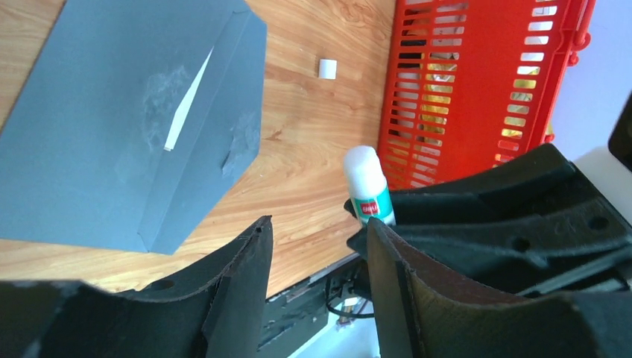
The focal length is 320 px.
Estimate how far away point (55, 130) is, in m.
0.186
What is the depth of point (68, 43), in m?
0.181
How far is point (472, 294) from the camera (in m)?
0.066
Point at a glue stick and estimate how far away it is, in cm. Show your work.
Location: (370, 193)
Edges: (349, 191), (386, 183)
Span in the image = sqrt((386 - 349)^2 + (191 - 183)^2) = 38 px
Physical span ≈ 1.8 cm
Depth = focal length * physical span / span in the image = 320 * 1.8 / 38 = 15.2 cm
